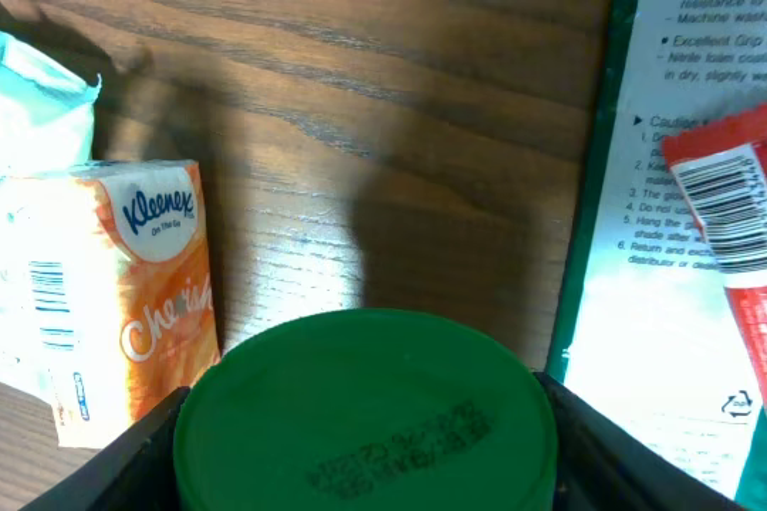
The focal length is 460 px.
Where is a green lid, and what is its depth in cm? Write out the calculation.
Position in the image: (372, 410)
Endpoints: (182, 410), (550, 410)
Size in the image = 550 − 182 = 368 px
Physical size ≈ 6.2 cm
Depth = focal length × physical size / size in the image = 460 × 6.2 / 368 = 7.8 cm
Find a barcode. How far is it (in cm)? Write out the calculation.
Position in the image: (722, 179)
Endpoints: (712, 157), (763, 286)
Size in the image = √((763 − 712)² + (286 − 157)²) = 139 px
Physical size ≈ 3.1 cm
Depth = focal length × physical size / size in the image = 460 × 3.1 / 139 = 10.3 cm
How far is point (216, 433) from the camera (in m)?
0.074
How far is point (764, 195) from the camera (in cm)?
10.0
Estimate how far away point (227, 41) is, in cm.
13.8
